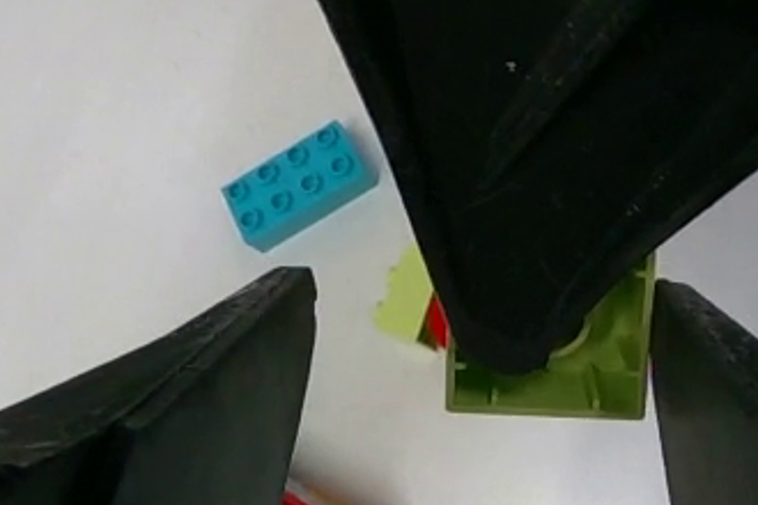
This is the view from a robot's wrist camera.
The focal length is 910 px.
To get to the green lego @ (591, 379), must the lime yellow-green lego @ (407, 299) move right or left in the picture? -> right
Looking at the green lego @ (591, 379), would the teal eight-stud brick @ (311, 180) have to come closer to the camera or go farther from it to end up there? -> closer
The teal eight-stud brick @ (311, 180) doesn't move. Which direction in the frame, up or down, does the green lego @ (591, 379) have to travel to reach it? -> up
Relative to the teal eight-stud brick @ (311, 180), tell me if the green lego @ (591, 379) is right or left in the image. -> right
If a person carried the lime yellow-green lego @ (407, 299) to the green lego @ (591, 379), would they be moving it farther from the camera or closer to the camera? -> closer
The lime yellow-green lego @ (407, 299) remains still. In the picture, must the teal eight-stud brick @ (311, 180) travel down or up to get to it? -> down
